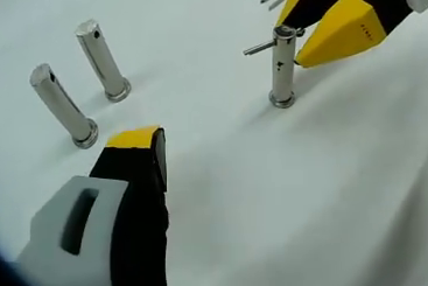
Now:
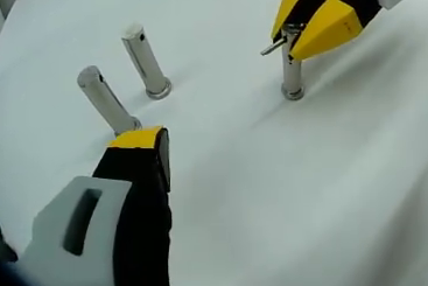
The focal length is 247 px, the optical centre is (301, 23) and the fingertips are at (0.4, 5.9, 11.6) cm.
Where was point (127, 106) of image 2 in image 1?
[83, 107]
